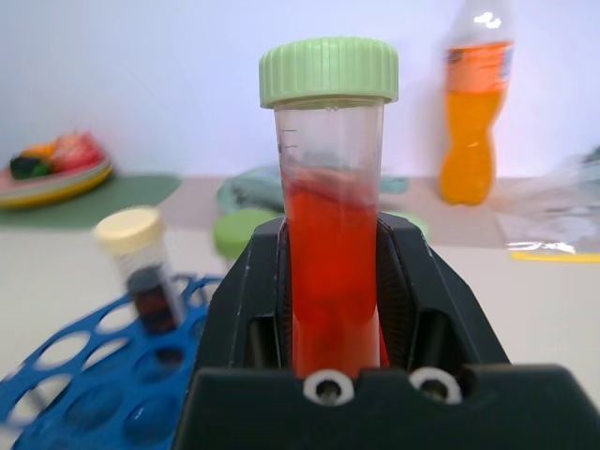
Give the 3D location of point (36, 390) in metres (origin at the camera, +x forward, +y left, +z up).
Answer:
(0.208, 0.148, -0.094)

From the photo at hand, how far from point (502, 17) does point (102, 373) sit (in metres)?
0.44

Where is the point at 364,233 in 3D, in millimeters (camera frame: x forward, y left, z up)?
(86, -16, -2)

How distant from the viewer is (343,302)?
0.296ft

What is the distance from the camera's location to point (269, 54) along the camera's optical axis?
0.08 m

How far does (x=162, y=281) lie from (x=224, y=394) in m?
0.17

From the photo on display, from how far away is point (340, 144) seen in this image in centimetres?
7.9

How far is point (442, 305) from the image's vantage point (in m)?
0.07

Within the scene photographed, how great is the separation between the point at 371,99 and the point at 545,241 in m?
0.35

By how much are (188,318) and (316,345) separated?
155 mm

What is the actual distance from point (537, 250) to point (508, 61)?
0.19 m

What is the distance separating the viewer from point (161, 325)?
0.22 m

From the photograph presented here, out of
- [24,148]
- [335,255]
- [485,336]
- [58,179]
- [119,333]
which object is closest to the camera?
[485,336]

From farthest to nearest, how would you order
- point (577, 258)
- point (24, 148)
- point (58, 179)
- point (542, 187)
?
1. point (24, 148)
2. point (58, 179)
3. point (542, 187)
4. point (577, 258)

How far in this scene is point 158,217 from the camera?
0.20 m

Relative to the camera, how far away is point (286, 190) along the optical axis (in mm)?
89

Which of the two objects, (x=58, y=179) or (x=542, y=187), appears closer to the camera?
(x=542, y=187)

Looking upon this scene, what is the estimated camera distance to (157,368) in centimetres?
20.6

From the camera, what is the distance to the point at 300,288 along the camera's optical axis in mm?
93

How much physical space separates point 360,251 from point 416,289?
0.02 m

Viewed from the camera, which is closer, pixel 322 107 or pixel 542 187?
pixel 322 107

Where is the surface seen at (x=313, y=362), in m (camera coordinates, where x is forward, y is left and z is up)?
(0.098, -0.004, -0.036)

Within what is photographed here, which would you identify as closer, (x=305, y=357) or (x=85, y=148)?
(x=305, y=357)
